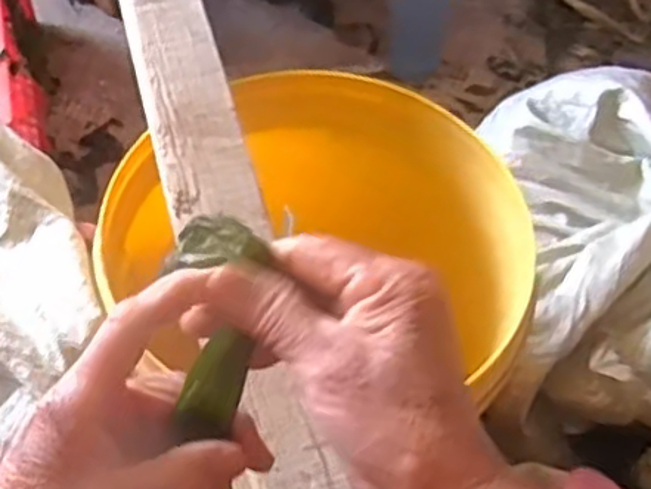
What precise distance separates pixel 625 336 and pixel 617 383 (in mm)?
73

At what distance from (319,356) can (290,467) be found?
18.0 cm

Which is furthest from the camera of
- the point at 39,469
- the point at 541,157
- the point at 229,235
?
the point at 541,157

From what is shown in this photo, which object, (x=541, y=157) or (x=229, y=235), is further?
(x=541, y=157)

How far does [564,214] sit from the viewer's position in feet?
3.106

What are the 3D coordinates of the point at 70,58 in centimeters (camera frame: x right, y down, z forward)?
(-38.8, -28.4, 125.6)

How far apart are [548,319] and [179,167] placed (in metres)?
0.383

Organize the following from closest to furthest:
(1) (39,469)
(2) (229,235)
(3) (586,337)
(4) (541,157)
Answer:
(1) (39,469)
(2) (229,235)
(3) (586,337)
(4) (541,157)

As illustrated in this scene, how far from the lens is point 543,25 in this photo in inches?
52.03

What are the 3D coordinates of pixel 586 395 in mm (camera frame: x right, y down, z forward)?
(221, 131, 784)

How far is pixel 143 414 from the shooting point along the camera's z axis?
0.348 metres

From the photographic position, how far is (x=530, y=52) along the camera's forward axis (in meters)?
1.297

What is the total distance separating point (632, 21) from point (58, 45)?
2.791 feet

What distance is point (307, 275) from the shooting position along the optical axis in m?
0.330

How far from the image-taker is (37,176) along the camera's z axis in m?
0.705

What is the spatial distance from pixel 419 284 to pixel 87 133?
0.939 metres

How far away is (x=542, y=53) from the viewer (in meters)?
1.294

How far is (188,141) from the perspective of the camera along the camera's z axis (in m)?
0.601

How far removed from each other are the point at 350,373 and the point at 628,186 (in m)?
0.721

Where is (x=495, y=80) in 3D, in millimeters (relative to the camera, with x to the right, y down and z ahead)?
(234, -232, 1269)

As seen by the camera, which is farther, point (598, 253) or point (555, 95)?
point (555, 95)

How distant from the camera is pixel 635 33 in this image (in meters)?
1.323

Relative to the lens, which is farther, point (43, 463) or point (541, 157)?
point (541, 157)
